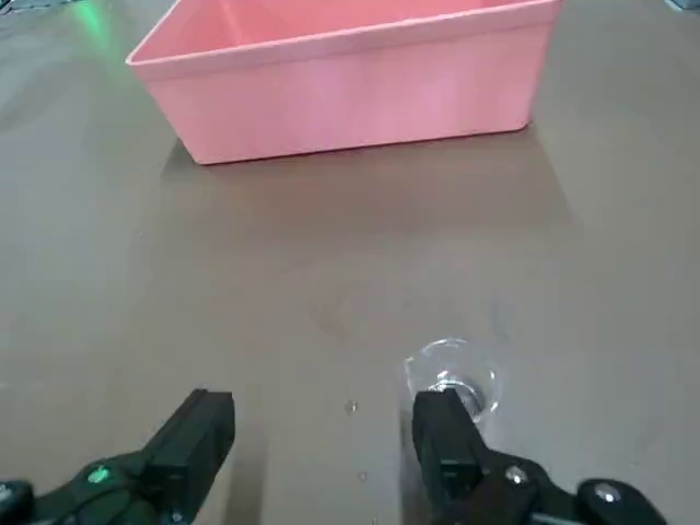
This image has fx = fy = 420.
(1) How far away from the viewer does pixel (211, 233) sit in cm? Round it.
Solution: 33 centimeters
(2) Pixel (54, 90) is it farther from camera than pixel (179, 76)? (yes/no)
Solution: yes
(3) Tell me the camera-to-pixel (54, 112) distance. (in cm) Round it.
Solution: 53 centimeters
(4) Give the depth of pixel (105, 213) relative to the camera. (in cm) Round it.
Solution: 37 centimeters
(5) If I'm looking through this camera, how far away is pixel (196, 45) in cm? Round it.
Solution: 42 centimeters
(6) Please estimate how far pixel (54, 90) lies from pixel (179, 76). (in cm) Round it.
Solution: 39 centimeters
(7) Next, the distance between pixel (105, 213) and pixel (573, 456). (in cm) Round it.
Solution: 39 centimeters
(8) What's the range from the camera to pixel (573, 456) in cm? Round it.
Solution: 19 centimeters
